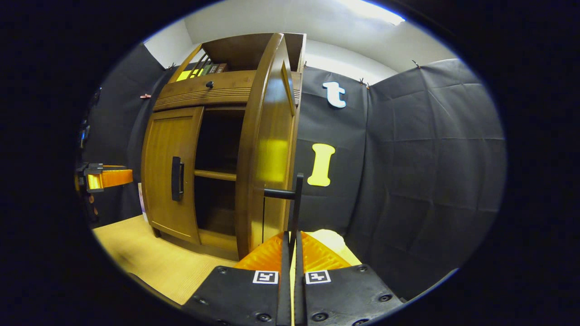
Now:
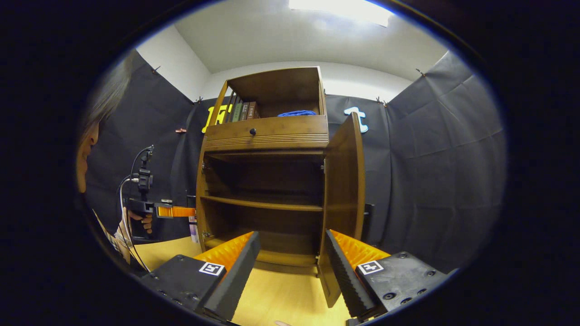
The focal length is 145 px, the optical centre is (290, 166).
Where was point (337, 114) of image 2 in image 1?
[315, 85]
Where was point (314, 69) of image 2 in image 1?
[299, 36]
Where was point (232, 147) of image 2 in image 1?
[184, 103]
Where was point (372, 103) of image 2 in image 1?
[355, 83]
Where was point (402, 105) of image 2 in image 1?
[387, 89]
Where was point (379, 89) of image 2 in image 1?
[366, 72]
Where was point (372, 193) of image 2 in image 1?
[342, 173]
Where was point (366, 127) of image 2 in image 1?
[343, 104]
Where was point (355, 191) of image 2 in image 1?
moved
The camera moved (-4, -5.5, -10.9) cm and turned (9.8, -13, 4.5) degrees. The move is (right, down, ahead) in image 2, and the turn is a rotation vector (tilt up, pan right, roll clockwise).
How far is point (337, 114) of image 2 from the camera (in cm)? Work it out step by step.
Match in image 1: (315, 85)
Lens distortion: too large to triangulate
Depth by eye ≈ 111.6 cm
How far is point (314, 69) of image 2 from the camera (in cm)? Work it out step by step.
Match in image 1: (299, 36)
Lens distortion: too large to triangulate
Depth by eye ≈ 63.6 cm
